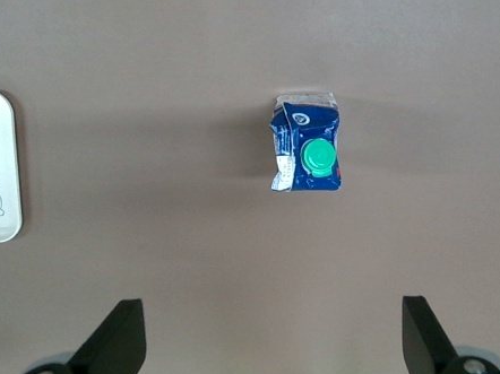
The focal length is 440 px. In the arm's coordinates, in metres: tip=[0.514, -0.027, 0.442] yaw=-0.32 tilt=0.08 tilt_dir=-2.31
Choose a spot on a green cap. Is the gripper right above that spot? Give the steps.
Green cap: pixel (318, 151)
Where the gripper would land: (295, 161)
Offset right in the image: about 0.021 m
Offset up in the image: about 0.009 m
Image right, in the arm's axes = (cos(yaw), sin(yaw)) = (cos(-0.32), sin(-0.32)) = (0.949, -0.315)
Image up, in the arm's axes = (-sin(yaw), cos(yaw)) = (0.315, 0.949)
Move = offset right * image right + offset up * image up = 0.021 * (0.949, -0.315) + 0.009 * (0.315, 0.949) = (0.023, 0.002) m
Target = tip + move = (0.514, -0.027) + (0.023, 0.002) = (0.537, -0.025) m
Length of the move = sqrt(0.023^2 + 0.002^2) = 0.023 m
Lined up (within 0.02 m)? 0.023 >= 0.02, so no
